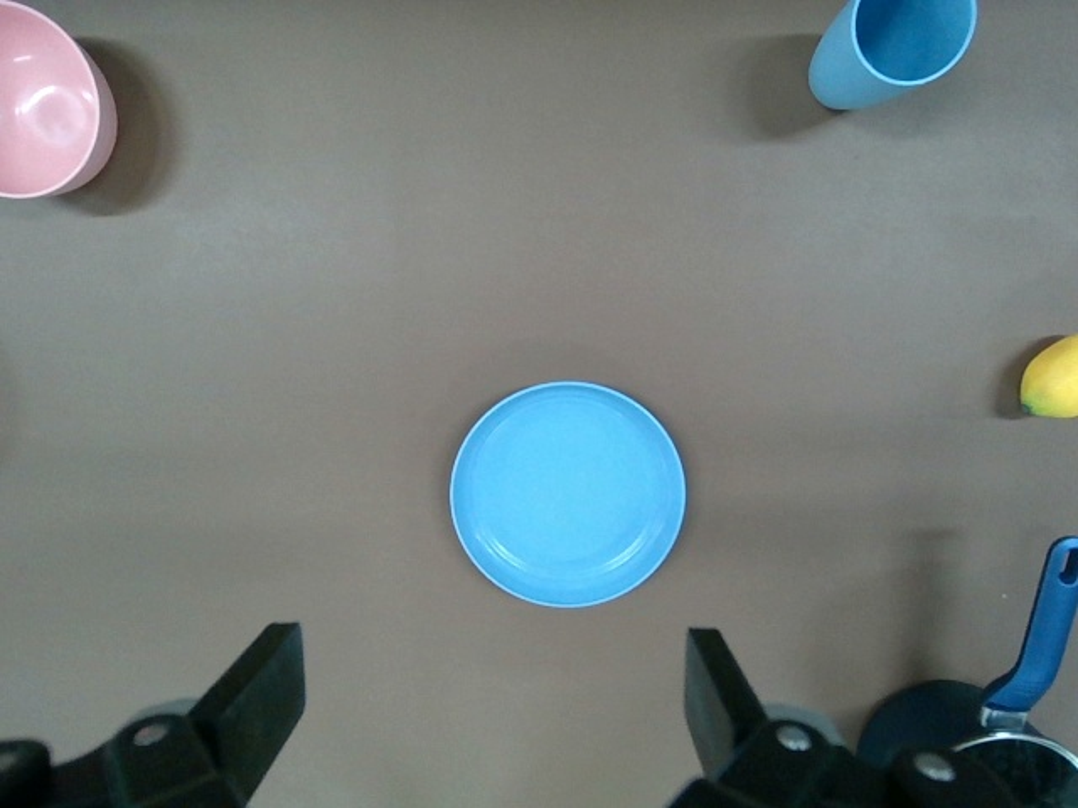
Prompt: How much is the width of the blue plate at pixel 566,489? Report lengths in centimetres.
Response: Around 20.0 centimetres.

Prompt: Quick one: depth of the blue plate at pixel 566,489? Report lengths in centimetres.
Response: Around 56.6 centimetres.

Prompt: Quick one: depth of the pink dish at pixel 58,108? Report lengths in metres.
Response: Around 0.517 metres.

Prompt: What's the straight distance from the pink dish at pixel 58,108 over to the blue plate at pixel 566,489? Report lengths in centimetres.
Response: Around 51.5 centimetres.

